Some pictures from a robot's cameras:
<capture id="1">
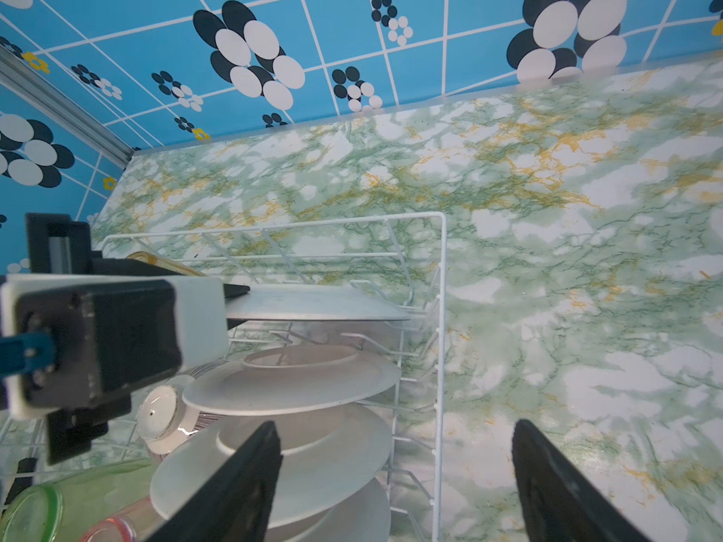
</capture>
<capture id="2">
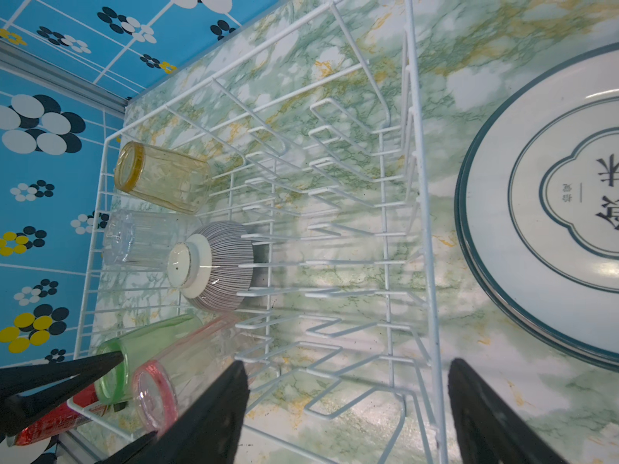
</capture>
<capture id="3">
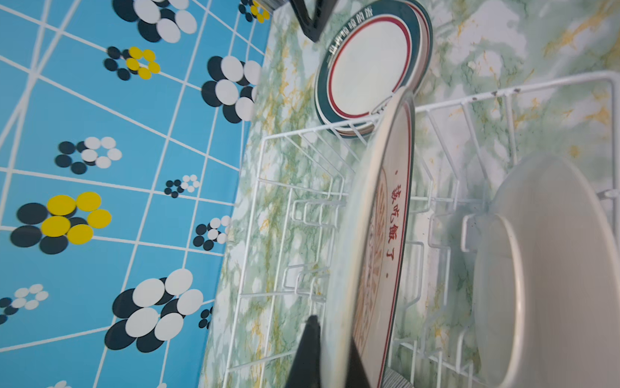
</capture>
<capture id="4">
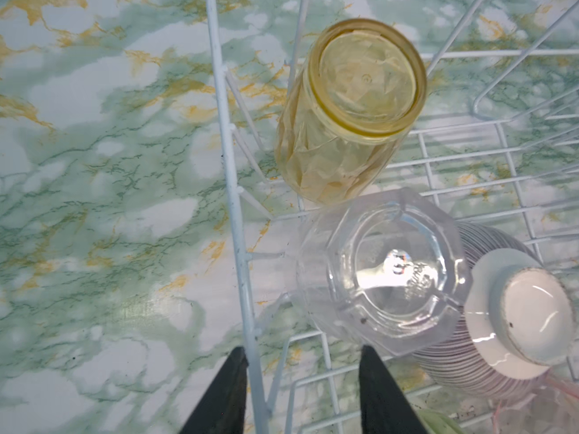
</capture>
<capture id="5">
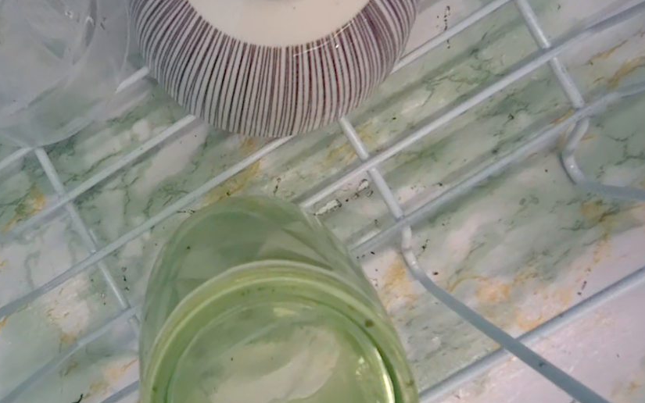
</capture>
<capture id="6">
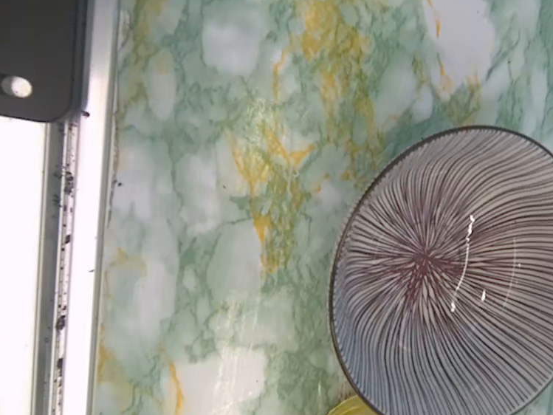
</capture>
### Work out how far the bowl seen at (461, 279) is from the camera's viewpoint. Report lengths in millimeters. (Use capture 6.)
218

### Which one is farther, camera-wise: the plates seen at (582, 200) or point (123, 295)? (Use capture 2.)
point (123, 295)

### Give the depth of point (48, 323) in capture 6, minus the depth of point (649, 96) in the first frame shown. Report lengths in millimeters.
-134

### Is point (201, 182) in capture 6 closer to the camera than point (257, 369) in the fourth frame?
No.

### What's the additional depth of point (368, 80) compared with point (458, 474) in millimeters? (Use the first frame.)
242

